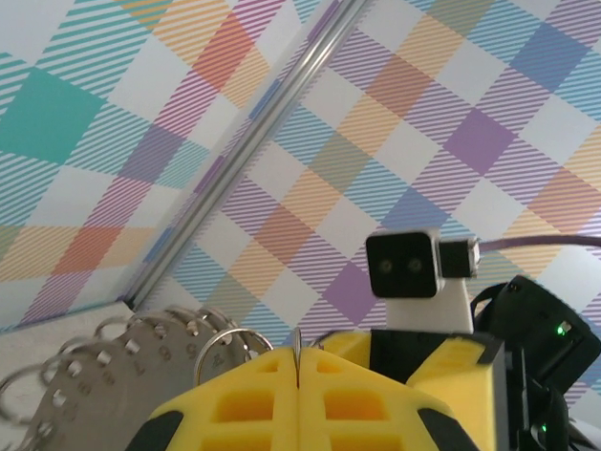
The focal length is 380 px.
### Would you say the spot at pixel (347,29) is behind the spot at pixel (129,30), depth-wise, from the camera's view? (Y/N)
Y

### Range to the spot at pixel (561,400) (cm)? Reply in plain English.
That's 25.2 cm.

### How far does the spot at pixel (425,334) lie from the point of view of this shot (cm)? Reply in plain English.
The spot at pixel (425,334) sits about 21.0 cm away.

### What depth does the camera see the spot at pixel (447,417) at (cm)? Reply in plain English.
It's roughly 6.1 cm from the lens.

